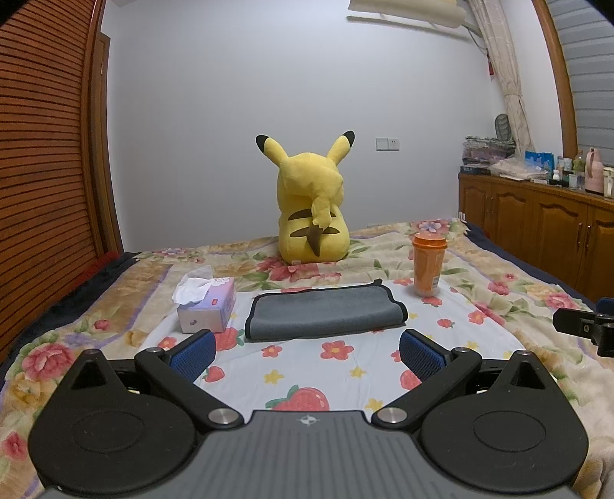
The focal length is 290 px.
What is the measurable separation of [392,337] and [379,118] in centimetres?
171.8

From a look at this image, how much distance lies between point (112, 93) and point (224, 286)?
6.605 feet

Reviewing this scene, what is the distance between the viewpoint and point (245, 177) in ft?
5.836

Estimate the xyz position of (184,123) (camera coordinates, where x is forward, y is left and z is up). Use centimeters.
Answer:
(160.2, 85.5, 95.0)

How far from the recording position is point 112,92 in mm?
1422

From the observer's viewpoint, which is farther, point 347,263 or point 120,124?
point 120,124

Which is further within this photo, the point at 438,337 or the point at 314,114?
the point at 314,114

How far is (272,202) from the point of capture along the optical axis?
1852 millimetres

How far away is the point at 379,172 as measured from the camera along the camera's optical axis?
186.2 centimetres

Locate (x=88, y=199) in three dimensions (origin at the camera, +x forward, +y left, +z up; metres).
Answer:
(0.763, 0.795, 0.235)

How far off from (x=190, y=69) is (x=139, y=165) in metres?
0.756

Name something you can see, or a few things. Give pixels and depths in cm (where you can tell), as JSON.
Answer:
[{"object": "slatted wardrobe", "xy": [42, 154]}, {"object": "tissue box", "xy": [207, 305], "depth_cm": 51.2}, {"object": "yellow plush toy", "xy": [313, 204], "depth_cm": 84.8}, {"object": "white flowered cloth", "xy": [307, 369], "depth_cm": 41.9}]

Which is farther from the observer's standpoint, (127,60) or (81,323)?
(127,60)

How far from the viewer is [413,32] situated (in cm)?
150.4

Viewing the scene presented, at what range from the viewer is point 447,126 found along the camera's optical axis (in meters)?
1.761

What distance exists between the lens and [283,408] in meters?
0.342

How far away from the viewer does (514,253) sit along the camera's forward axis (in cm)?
141.7

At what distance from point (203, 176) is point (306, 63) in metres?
1.034
